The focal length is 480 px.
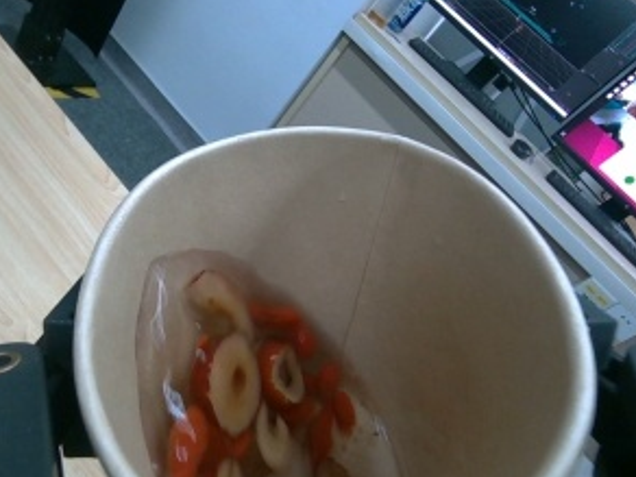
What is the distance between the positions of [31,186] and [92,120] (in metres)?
1.22

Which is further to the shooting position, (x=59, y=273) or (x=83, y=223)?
(x=83, y=223)

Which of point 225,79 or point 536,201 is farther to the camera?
point 225,79

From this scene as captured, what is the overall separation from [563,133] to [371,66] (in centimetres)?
62.7

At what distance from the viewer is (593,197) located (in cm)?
156.0

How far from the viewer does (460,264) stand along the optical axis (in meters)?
0.10

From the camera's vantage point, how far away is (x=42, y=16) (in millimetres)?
1374

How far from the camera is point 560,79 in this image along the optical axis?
5.139 feet

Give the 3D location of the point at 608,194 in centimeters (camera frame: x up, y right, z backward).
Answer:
(13.3, 87.5, -153.7)

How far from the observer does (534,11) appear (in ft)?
5.09

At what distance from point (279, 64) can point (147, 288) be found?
1494mm

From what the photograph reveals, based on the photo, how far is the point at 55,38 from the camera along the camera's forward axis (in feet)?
4.73

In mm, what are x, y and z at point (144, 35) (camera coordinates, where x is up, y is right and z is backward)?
(741, -633, -1658)

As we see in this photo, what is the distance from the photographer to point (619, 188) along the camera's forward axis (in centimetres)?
148.5

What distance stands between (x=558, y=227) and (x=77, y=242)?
3.778 feet

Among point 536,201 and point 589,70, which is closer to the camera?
point 536,201

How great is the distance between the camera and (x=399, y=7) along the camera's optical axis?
1424 millimetres

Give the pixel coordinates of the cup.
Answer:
(458, 277)
